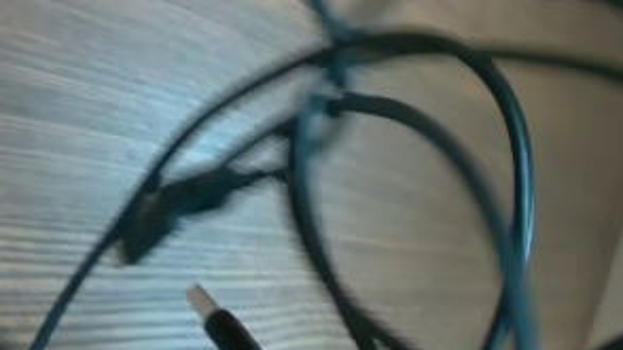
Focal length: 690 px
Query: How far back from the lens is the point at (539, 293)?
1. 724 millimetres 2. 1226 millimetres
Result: 1
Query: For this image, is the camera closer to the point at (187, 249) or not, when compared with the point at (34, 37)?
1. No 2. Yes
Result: 1
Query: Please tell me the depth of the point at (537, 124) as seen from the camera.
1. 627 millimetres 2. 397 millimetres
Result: 1
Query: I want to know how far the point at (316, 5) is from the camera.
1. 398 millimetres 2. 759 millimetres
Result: 1
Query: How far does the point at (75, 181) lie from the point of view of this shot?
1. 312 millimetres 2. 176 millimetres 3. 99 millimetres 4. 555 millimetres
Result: 1
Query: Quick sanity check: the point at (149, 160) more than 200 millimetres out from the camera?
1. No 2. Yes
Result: 2
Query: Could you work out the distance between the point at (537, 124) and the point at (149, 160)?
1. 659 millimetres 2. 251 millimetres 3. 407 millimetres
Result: 3
